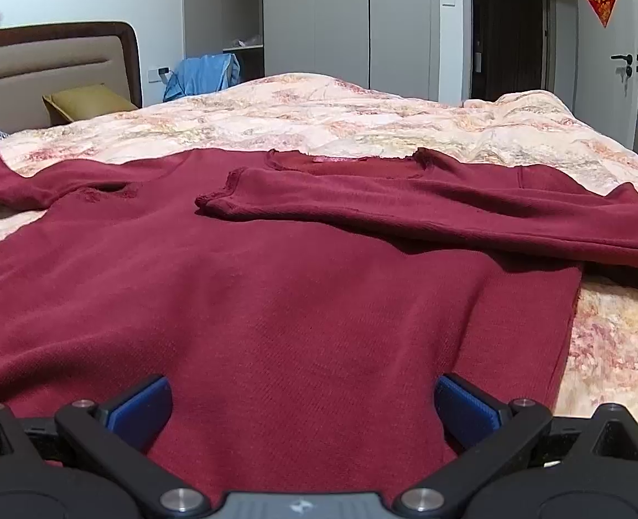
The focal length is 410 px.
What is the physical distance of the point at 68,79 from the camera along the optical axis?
5.202ft

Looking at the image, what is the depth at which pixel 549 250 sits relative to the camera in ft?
0.645

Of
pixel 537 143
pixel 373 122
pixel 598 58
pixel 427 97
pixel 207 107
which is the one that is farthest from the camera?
pixel 427 97

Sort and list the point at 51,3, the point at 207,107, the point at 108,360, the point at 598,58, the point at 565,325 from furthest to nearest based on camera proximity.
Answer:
1. the point at 598,58
2. the point at 51,3
3. the point at 207,107
4. the point at 565,325
5. the point at 108,360

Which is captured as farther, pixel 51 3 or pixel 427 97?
pixel 427 97

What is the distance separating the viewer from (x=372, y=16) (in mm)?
2435

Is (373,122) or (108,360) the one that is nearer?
(108,360)

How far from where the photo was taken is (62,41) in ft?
4.963

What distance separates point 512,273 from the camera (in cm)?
19.2

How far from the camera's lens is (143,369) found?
133 millimetres

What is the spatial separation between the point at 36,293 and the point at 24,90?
184.2 centimetres

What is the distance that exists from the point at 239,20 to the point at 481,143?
3264 millimetres

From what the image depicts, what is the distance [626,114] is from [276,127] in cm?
189.4

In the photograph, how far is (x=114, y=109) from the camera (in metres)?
1.640

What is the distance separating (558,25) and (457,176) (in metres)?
3.968

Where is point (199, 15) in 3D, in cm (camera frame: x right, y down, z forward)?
(-88.3, -187.1, 263.2)

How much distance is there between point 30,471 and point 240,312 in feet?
0.357

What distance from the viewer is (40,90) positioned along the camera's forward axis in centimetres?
144.6

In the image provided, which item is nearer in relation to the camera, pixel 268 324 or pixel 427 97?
pixel 268 324

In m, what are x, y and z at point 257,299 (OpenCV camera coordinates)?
(-0.024, 0.016, 0.161)

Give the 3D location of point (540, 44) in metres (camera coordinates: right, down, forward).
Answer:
(2.247, -2.182, 3.275)

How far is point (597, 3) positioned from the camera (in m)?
1.623

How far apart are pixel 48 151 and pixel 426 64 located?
8.079ft
